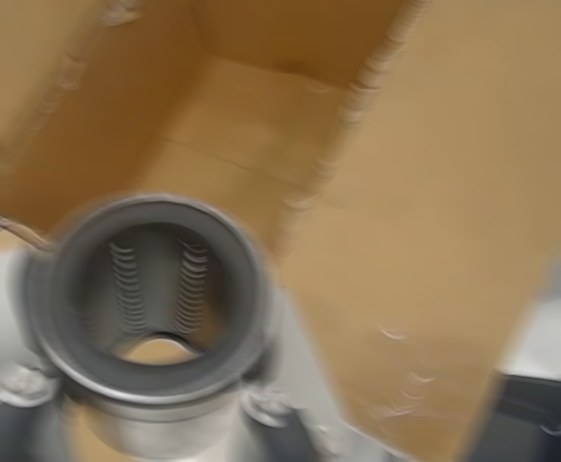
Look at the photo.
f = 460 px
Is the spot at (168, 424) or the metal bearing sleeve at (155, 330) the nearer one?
The spot at (168, 424) is in front.

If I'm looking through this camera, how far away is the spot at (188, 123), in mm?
Around 509 mm.

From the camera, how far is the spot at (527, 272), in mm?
Close to 206 mm.

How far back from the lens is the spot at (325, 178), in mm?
275 mm.

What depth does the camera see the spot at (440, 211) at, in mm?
Looks like 236 mm.

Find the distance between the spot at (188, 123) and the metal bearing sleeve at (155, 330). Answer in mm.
Around 397 mm, point to point.

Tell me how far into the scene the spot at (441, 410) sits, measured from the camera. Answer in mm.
About 189 mm.

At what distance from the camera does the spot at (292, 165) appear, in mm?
Around 472 mm.

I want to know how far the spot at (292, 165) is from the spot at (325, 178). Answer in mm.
About 200 mm apart.

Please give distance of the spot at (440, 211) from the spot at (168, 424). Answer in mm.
Roughly 179 mm in a straight line.

